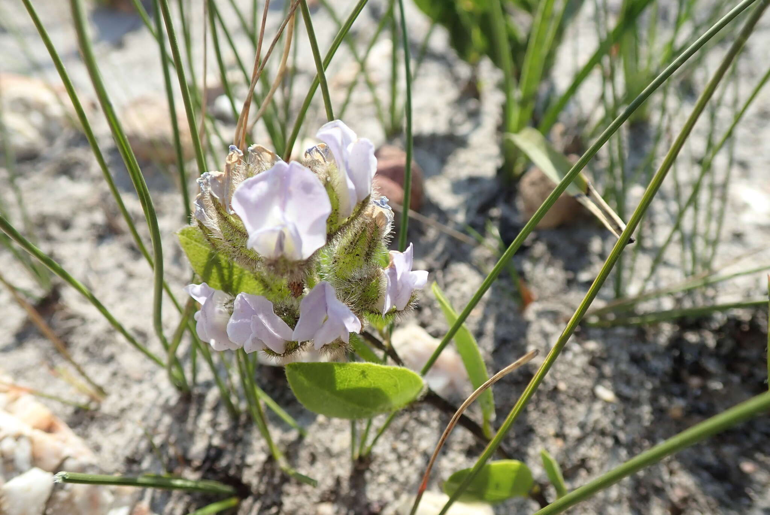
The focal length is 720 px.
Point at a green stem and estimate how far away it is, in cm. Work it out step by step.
Pixel: (146, 483)
Opposite edges: (55, 476), (234, 489)
Size in the image = sqrt((234 - 55)^2 + (489 - 476)^2) = 179 px
Physical size: about 3.2 cm
Depth = focal length * physical size / size in the image = 720 * 3.2 / 179 = 12.9 cm
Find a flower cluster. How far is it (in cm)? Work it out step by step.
Pixel: (301, 247)
Opposite edges: (264, 349), (345, 125)
Size in the image = sqrt((345 - 264)^2 + (349 - 125)^2) = 238 px
Physical size: about 3.5 cm
Depth = focal length * physical size / size in the image = 720 * 3.5 / 238 = 10.6 cm
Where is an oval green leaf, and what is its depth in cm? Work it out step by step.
Pixel: (352, 388)
Opposite edges: (289, 384), (421, 389)
Size in the image = sqrt((421 - 289)^2 + (389 - 384)^2) = 132 px
Physical size: about 2.1 cm
Depth = focal length * physical size / size in the image = 720 * 2.1 / 132 = 11.5 cm
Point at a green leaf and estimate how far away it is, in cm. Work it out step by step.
Pixel: (469, 359)
Opposite edges: (435, 284), (490, 436)
Size in the image = sqrt((490 - 435)^2 + (436 - 284)^2) = 162 px
Physical size: about 3.0 cm
Depth = focal length * physical size / size in the image = 720 * 3.0 / 162 = 13.3 cm
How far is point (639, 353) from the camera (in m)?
0.172
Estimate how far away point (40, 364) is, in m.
0.184
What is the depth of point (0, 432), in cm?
13.7
